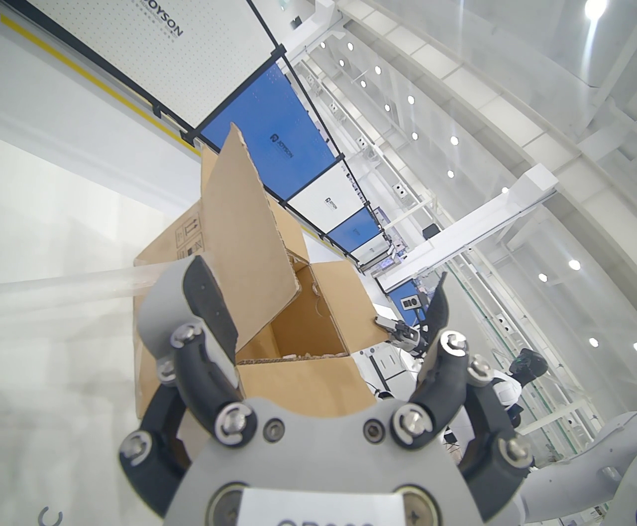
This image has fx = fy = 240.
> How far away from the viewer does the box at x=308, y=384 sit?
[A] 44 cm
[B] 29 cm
B
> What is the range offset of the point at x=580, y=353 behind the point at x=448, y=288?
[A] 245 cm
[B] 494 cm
B
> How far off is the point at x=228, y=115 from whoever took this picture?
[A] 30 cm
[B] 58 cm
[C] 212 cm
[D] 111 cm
C
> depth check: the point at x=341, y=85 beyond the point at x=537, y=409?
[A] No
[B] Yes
B
